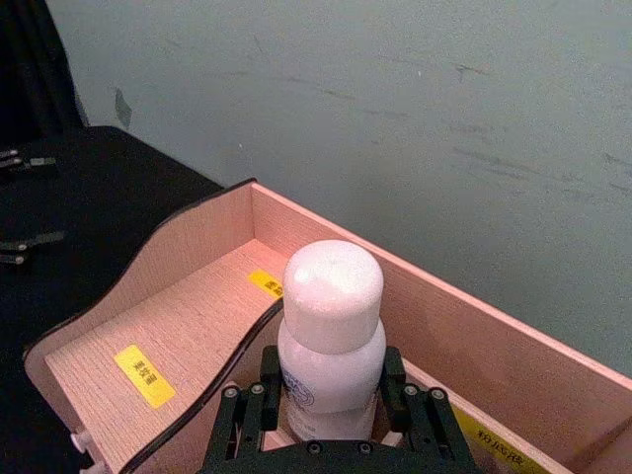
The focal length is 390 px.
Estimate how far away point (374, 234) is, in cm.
41.6
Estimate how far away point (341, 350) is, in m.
0.130
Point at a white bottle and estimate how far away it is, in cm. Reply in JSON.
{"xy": [332, 340], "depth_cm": 12.6}
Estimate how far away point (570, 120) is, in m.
0.249
